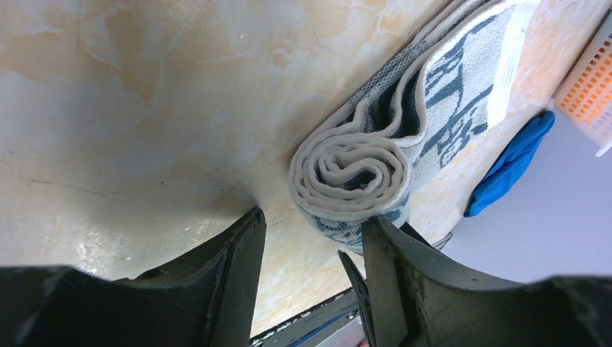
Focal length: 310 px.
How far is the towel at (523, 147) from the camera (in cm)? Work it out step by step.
Real size ≈ 24.1 cm
Edges: (473, 215), (551, 111)
Apparent size = √((551 − 473)² + (215 − 111)²) = 130 px
Distance = focal length × real size / apparent size = 310 × 24.1 / 130 = 57.5 cm
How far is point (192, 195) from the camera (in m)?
0.12
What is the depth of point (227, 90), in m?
0.10
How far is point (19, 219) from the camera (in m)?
0.08
